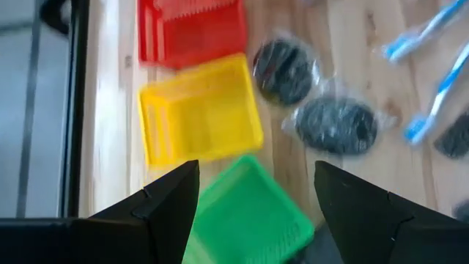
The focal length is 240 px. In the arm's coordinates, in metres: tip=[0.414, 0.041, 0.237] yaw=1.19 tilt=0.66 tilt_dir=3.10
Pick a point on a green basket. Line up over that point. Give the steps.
Green basket: pixel (253, 228)
Going straight down, the gripper lands at: (282, 189)
Gap right in the image ≈ -0.044 m
Gap up in the image ≈ -0.048 m
Image right, in the arm's axes = (cos(yaw), sin(yaw)) = (cos(1.19), sin(1.19)) = (0.372, 0.928)
Image up, in the arm's axes = (-sin(yaw), cos(yaw)) = (-0.928, 0.372)
Move = gap right × image right + gap up × image up = -0.044 × (0.372, 0.928) + (-0.048) × (-0.928, 0.372) = (0.028, -0.059) m
Goal = tip + move = (0.414, 0.041) + (0.028, -0.059) = (0.442, -0.018) m
Distance to move = √(0.028² + (-0.059)²) = 0.065 m
Lined up already (within 0.02 m)? 0.065 ≥ 0.02, so no
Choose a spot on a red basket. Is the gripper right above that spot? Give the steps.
Red basket: pixel (191, 29)
Going straight down, the gripper lands at: (282, 189)
Gap right in the image ≈ -0.131 m
Gap up in the image ≈ 0.248 m
Image right, in the arm's axes = (cos(yaw), sin(yaw)) = (cos(1.19), sin(1.19)) = (0.372, 0.928)
Image up, in the arm's axes = (-sin(yaw), cos(yaw)) = (-0.928, 0.372)
Move = gap right × image right + gap up × image up = -0.131 × (0.372, 0.928) + 0.248 × (-0.928, 0.372) = (-0.279, -0.029) m
Goal = tip + move = (0.414, 0.041) + (-0.279, -0.029) = (0.135, 0.012) m
Distance to move = √((-0.279)² + (-0.029)²) = 0.281 m
Lined up (within 0.02 m)? 0.281 ≥ 0.02, so no
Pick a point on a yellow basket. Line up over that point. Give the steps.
Yellow basket: pixel (201, 122)
Going straight down, the gripper lands at: (282, 189)
Gap right in the image ≈ -0.115 m
Gap up in the image ≈ 0.099 m
Image right, in the arm's axes = (cos(yaw), sin(yaw)) = (cos(1.19), sin(1.19)) = (0.372, 0.928)
Image up, in the arm's axes = (-sin(yaw), cos(yaw)) = (-0.928, 0.372)
Move = gap right × image right + gap up × image up = -0.115 × (0.372, 0.928) + 0.099 × (-0.928, 0.372) = (-0.135, -0.070) m
Goal = tip + move = (0.414, 0.041) + (-0.135, -0.070) = (0.279, -0.029) m
Distance to move = √((-0.135)² + (-0.070)²) = 0.152 m
Lined up already (within 0.02 m)? 0.152 ≥ 0.02, so no
